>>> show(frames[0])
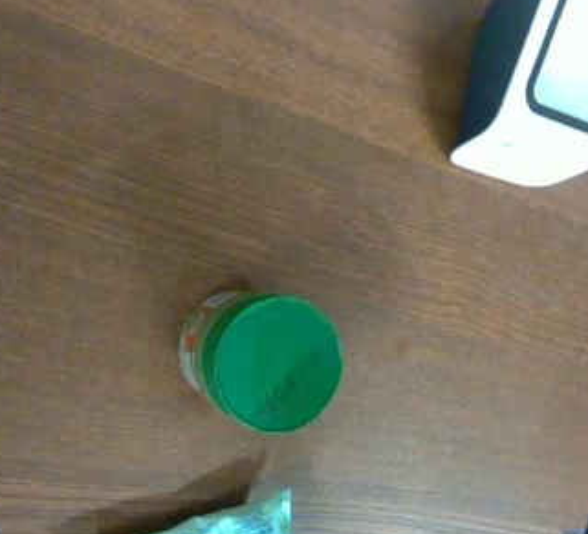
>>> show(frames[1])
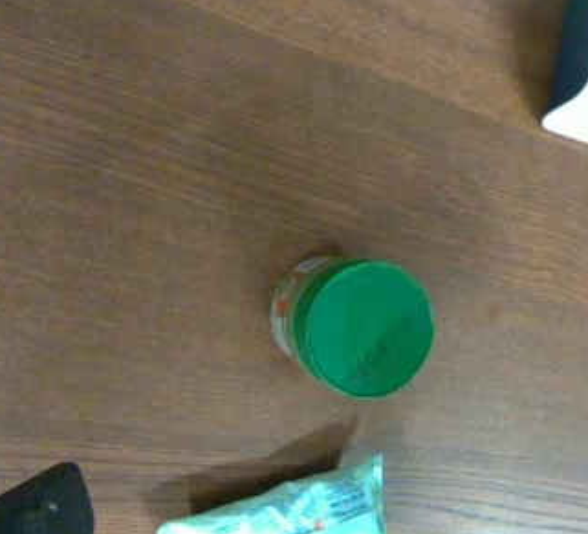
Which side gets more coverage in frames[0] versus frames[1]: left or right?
right
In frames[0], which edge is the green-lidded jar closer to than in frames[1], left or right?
left
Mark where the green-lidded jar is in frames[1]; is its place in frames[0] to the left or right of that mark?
left
